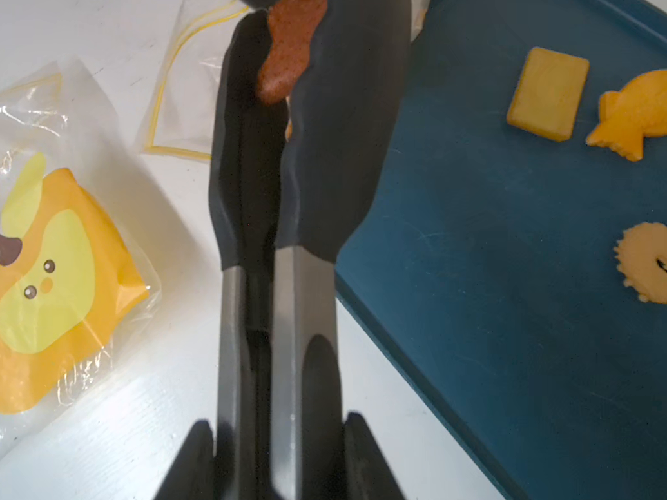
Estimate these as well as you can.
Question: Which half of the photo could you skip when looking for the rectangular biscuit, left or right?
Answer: Left

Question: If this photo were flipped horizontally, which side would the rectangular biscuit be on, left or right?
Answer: Left

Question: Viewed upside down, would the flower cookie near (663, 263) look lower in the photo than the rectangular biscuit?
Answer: No

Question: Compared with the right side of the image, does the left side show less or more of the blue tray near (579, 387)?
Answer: Less

